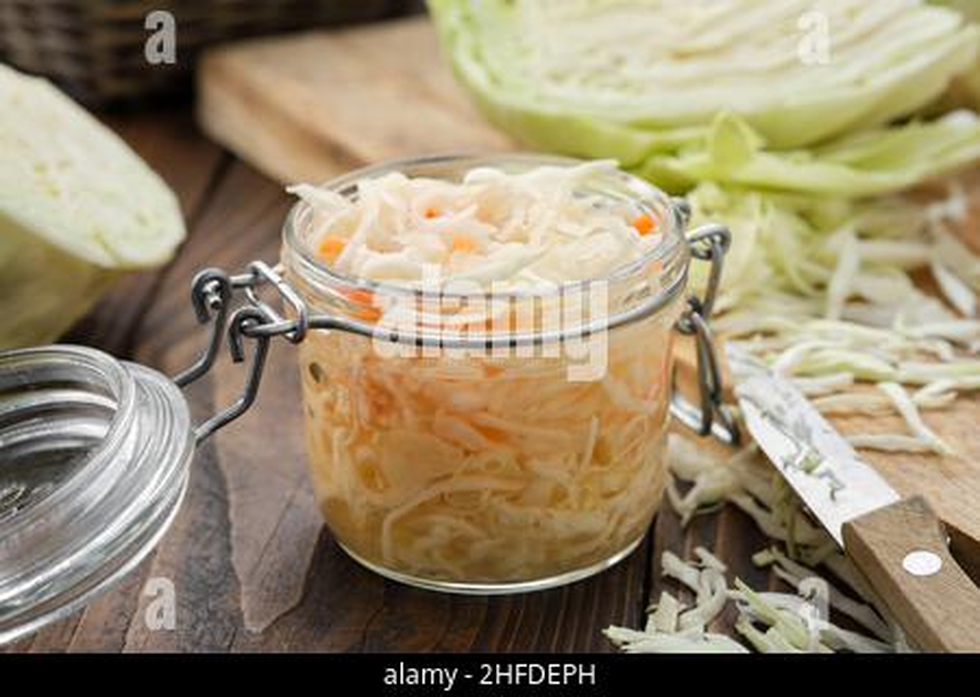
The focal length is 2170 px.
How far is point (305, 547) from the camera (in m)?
0.572
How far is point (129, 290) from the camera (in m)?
0.719
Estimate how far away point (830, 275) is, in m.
0.692
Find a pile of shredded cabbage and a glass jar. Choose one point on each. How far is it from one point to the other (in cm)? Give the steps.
Pile of shredded cabbage: at (482, 227), depth ≈ 53.4 cm
Glass jar: at (488, 408), depth ≈ 51.6 cm
Difference across the image ≈ 4.4 cm
Depth difference = 53.4 - 51.6 = 1.8 cm
Straight-line distance = √(difference across the image² + depth difference²) = √(4.4² + 1.8²) = 4.8 cm
